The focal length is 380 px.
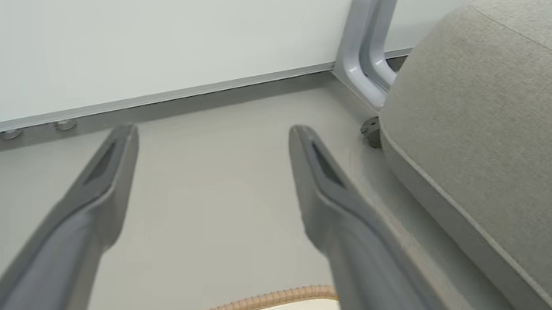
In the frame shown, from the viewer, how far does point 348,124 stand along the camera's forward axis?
2.666ft

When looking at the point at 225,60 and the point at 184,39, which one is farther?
the point at 225,60

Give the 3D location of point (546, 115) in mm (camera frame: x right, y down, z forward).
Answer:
(270, -42, 429)

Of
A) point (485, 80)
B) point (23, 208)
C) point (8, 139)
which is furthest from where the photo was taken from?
point (8, 139)

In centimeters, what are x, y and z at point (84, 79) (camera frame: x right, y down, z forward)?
(-30.7, -12.1, 56.3)

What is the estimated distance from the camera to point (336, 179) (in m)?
0.092

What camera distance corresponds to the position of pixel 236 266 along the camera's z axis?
21.62 inches

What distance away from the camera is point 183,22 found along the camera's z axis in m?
0.584

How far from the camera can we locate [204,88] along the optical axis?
699 millimetres

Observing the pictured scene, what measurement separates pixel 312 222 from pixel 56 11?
0.533 metres

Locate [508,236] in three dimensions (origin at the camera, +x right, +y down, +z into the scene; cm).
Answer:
(26.1, 9.1, 49.4)

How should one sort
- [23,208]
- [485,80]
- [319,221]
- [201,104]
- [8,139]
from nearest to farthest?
[319,221]
[485,80]
[23,208]
[8,139]
[201,104]

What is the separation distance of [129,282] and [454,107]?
1.549 ft

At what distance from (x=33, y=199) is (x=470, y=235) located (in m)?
0.624

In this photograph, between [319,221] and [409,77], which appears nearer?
[319,221]

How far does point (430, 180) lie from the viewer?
1.866 feet

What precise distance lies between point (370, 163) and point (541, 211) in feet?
1.024

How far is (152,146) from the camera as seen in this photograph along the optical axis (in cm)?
67.2

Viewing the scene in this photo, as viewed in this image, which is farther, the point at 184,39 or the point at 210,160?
the point at 210,160

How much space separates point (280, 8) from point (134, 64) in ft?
0.894

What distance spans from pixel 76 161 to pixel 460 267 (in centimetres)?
62.4

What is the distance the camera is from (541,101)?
1.415ft

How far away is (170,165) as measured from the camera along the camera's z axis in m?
0.650
